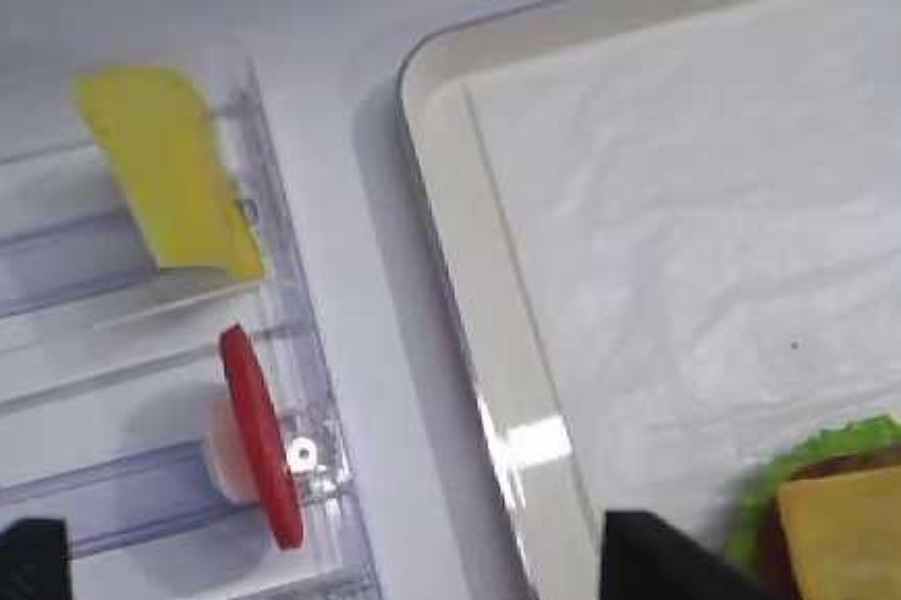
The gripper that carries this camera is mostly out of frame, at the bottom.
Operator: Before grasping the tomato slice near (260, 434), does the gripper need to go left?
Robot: yep
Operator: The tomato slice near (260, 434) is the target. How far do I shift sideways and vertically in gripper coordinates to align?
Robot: 0.9 inches to the left, then 3.4 inches down
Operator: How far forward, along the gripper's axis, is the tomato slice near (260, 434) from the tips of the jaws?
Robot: roughly 8.6 inches
